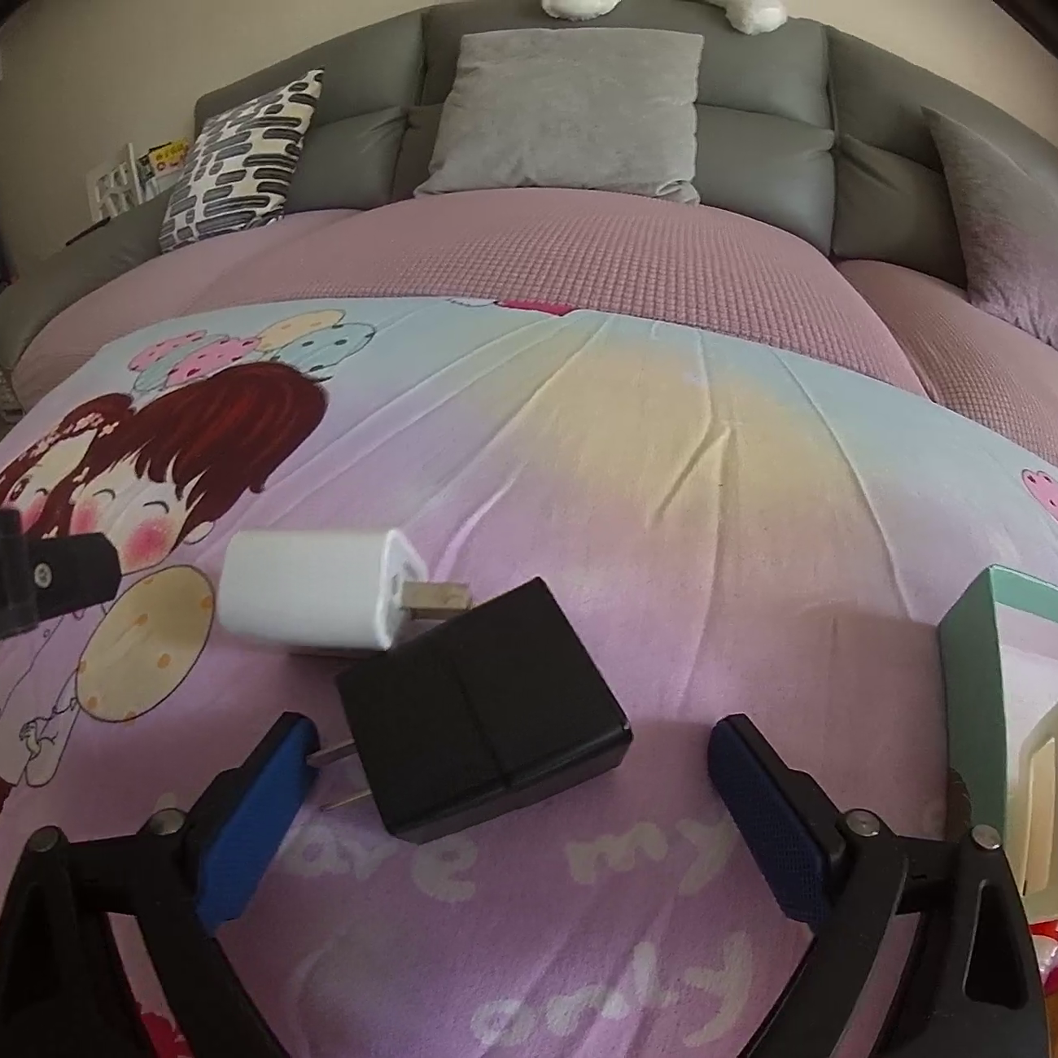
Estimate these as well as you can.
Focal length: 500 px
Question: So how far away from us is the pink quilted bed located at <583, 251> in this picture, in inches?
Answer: 13.4 inches

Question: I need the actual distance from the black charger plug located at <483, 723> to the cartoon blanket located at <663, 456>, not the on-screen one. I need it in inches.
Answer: 4.6 inches

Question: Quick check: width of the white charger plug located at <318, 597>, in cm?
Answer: 2.6 centimetres

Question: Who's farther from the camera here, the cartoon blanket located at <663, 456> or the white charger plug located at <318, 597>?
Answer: The cartoon blanket

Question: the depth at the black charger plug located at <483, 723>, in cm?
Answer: 9.2 centimetres

